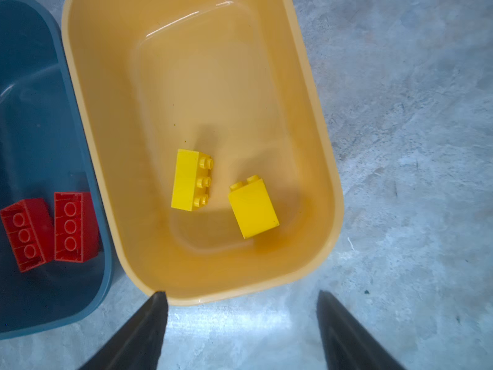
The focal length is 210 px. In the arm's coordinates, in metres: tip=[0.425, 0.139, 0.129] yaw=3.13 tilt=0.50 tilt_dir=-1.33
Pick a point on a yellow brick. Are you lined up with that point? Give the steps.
Yellow brick: pixel (250, 201)
Going straight down, the gripper lands at: (255, 243)
Offset right in the image ≈ -0.002 m
Offset up in the image ≈ 0.039 m
Image right, in the arm's axes = (cos(yaw), sin(yaw)) = (cos(3.13), sin(3.13)) = (-1.000, 0.012)
Image up, in the arm's axes = (-sin(yaw), cos(yaw)) = (-0.012, -1.000)
Move = offset right × image right + offset up × image up = -0.002 × (-1.000, 0.012) + 0.039 × (-0.012, -1.000) = (0.002, -0.039) m
Goal = tip + move = (0.425, 0.139) + (0.002, -0.039) = (0.427, 0.100) m
Distance to move = √(0.002² + (-0.039)²) = 0.039 m
Lined up (within 0.02 m)? 0.039 ≥ 0.02, so no
